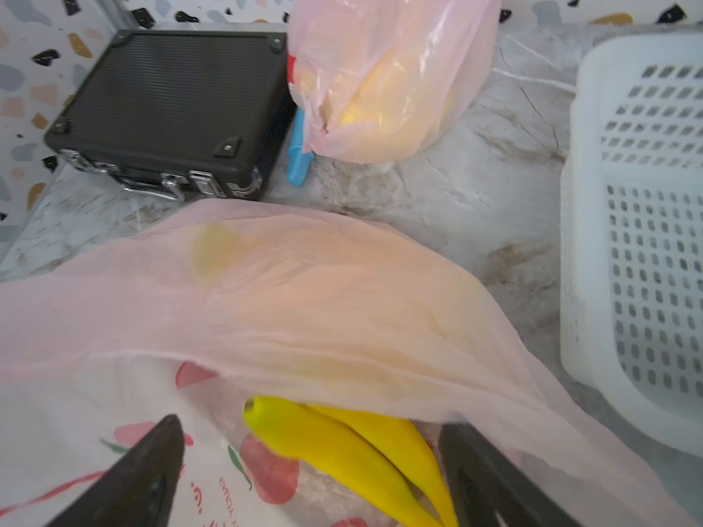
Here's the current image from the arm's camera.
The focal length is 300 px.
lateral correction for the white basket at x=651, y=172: Right.
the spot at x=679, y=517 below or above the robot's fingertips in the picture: Below.
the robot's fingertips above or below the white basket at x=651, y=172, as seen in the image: Below.
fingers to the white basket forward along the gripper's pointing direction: 8.1 inches.
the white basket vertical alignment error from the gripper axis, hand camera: Up by 1.5 inches.
